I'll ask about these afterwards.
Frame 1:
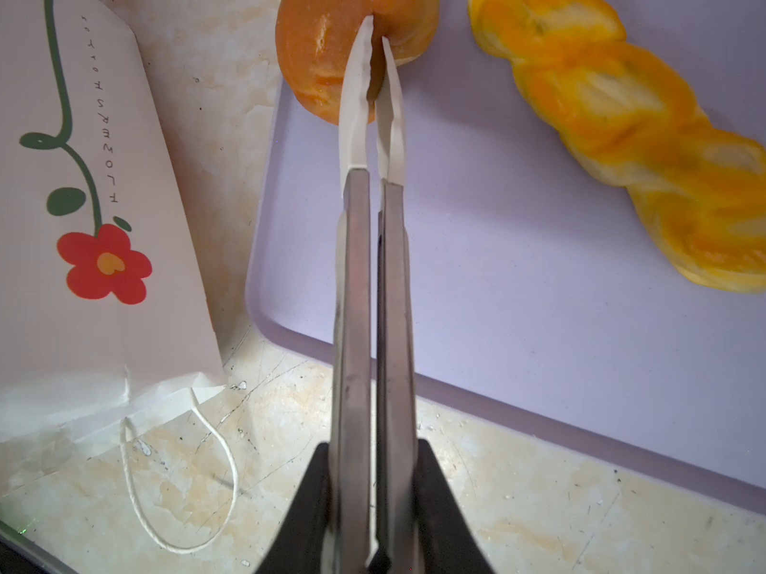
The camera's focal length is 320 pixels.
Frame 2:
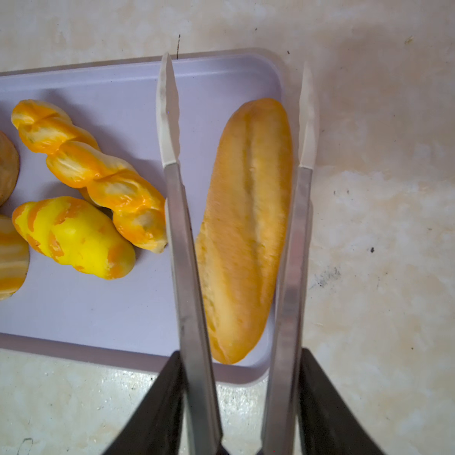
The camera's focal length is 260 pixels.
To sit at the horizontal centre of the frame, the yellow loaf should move right.
